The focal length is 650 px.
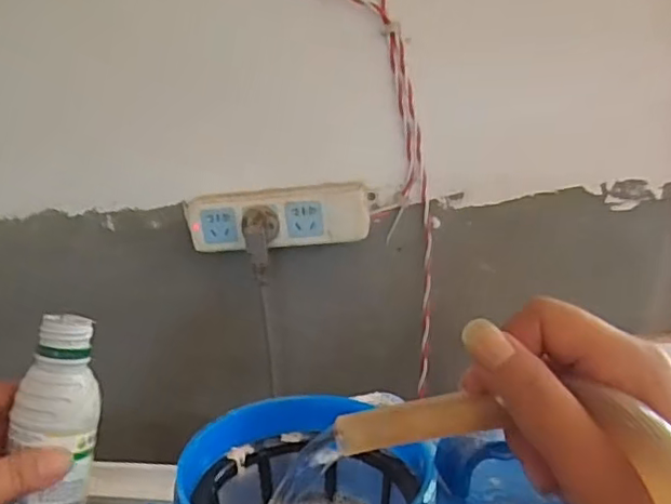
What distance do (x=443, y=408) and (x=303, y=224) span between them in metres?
0.352

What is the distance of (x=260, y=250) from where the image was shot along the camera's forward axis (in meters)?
0.591

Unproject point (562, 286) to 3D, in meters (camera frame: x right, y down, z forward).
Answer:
(0.216, 0.033, 0.632)

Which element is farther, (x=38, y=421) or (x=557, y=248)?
(x=557, y=248)

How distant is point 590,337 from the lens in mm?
244

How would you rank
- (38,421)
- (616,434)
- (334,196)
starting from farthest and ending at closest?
1. (334,196)
2. (38,421)
3. (616,434)

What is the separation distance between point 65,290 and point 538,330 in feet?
1.870

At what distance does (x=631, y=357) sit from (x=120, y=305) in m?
0.561

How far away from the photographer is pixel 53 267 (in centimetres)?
68.8

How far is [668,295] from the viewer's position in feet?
2.049

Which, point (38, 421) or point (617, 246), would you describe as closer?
point (38, 421)

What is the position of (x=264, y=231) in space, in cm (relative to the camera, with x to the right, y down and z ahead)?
(-6.6, -1.8, 59.0)

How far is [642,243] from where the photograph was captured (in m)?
0.619

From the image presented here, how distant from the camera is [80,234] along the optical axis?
0.679 meters

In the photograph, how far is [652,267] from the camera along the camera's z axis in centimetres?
62.2

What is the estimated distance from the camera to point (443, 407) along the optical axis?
0.904 feet

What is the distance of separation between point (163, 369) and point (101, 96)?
316mm

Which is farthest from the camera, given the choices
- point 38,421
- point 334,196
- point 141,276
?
point 141,276

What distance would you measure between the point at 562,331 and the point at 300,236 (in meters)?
0.385

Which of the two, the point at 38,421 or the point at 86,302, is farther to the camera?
the point at 86,302

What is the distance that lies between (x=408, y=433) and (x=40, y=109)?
0.620 meters

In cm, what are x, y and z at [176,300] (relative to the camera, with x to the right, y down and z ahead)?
(-17.2, 5.2, 69.2)

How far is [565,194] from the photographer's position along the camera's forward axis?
0.607m
